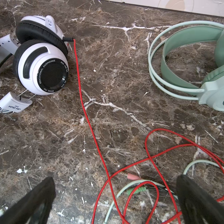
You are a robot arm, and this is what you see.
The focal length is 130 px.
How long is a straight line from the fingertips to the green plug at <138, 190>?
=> The green plug at <138, 190> is 5.9 inches away.
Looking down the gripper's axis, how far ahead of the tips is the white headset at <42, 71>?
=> That'd be 6.9 inches.
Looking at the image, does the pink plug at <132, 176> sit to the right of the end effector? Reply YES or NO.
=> YES
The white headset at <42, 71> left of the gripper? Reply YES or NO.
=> YES
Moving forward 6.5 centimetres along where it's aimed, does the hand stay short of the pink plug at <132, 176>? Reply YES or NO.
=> YES
